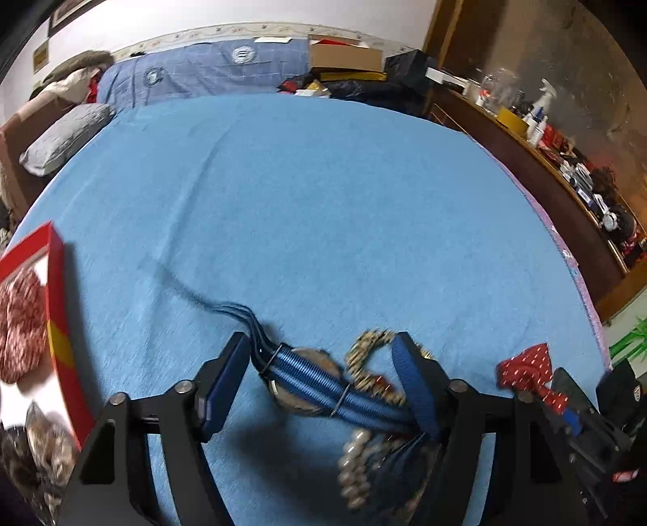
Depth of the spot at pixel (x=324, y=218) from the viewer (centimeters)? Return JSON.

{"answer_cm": 21.0}

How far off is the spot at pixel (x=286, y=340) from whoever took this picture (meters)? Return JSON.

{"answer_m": 0.143}

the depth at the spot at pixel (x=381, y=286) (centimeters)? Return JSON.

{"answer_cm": 17.9}

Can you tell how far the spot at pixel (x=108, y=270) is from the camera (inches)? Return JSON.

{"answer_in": 5.6}

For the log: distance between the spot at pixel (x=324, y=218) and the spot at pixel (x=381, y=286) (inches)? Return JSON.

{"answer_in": 3.0}

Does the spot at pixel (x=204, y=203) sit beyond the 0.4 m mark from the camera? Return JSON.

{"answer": false}

